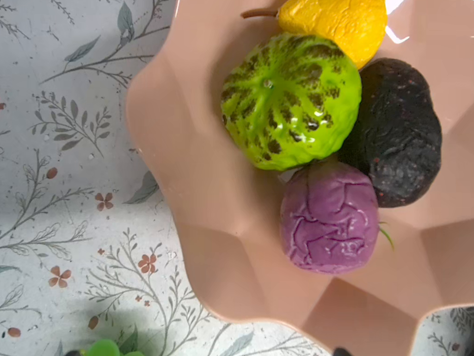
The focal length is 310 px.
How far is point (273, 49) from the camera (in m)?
0.165
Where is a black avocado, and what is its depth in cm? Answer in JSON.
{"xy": [394, 141], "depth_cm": 17.7}
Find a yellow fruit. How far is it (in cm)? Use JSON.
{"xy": [338, 10], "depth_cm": 17.4}
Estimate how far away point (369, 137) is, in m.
0.183
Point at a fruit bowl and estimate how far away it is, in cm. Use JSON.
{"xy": [461, 257], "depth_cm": 19.2}
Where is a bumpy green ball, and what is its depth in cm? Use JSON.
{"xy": [292, 93], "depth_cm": 15.4}
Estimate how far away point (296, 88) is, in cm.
15.3
